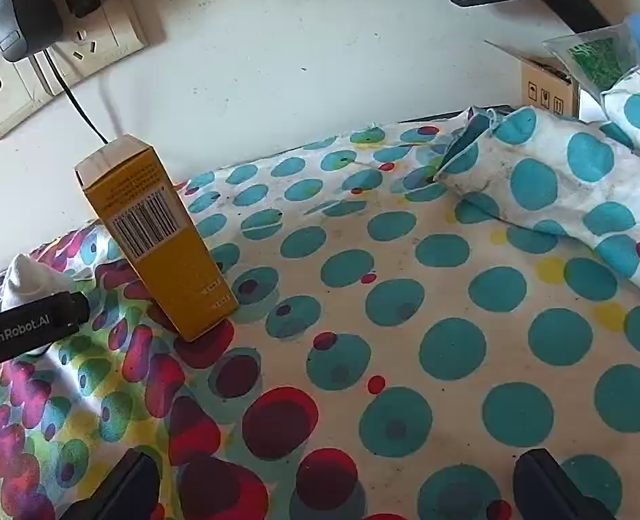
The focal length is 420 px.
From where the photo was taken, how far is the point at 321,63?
27.9 cm

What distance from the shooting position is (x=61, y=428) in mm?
165

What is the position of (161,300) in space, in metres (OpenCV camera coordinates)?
(-0.065, 0.015, 0.164)

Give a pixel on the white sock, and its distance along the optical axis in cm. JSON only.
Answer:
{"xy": [32, 279], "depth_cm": 20.3}

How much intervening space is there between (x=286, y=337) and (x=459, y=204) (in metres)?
0.11

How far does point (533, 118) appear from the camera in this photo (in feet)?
0.57

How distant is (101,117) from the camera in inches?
11.28

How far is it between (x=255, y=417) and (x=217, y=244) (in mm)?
118

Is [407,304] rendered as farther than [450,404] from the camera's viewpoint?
Yes

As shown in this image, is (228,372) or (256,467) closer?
(256,467)

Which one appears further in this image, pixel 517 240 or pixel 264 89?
pixel 264 89

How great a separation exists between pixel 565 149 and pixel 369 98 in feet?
0.54

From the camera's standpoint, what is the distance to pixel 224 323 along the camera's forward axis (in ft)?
0.61

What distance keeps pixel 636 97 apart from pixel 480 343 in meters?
0.16

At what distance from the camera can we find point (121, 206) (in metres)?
0.14

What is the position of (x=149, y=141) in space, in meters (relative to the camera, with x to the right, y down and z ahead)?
(-0.132, -0.097, 0.304)

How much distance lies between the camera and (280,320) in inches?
6.92

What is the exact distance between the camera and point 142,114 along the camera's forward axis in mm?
291
